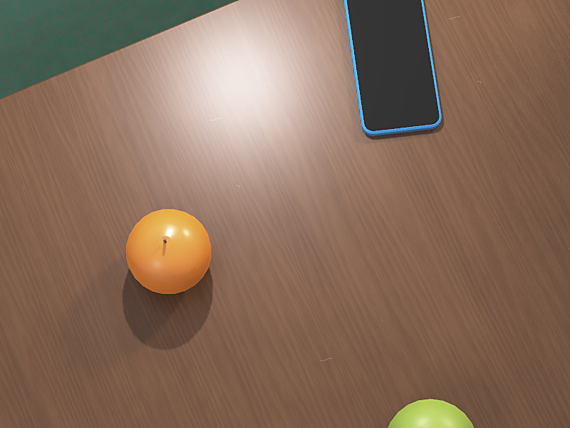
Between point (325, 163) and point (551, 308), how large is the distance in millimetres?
228

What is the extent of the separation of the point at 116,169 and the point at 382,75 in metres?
0.246

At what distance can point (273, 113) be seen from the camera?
1171mm

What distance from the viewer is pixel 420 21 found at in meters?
1.184

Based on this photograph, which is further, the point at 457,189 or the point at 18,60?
the point at 18,60

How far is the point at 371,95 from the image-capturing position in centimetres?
116.6

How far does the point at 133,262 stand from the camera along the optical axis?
1084 mm

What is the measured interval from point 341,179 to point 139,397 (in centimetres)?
25.3

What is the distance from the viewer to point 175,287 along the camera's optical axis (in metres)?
1.086

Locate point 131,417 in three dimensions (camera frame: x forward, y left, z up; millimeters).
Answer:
(1101, 127, -168)

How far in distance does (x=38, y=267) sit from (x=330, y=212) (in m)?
0.253

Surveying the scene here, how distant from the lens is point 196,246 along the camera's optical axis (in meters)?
1.081

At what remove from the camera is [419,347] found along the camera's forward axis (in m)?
1.115

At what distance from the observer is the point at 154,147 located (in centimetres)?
116.3

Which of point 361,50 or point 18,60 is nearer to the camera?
point 361,50

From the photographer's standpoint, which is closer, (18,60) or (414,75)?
(414,75)

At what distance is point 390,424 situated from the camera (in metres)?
1.058

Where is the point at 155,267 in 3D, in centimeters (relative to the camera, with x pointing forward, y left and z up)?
(107.4, 10.4, -4.3)

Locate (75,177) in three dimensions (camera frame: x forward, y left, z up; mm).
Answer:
(1157, 181, 31)

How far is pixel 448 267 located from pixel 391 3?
0.795 feet

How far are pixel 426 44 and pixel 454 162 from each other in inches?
4.28
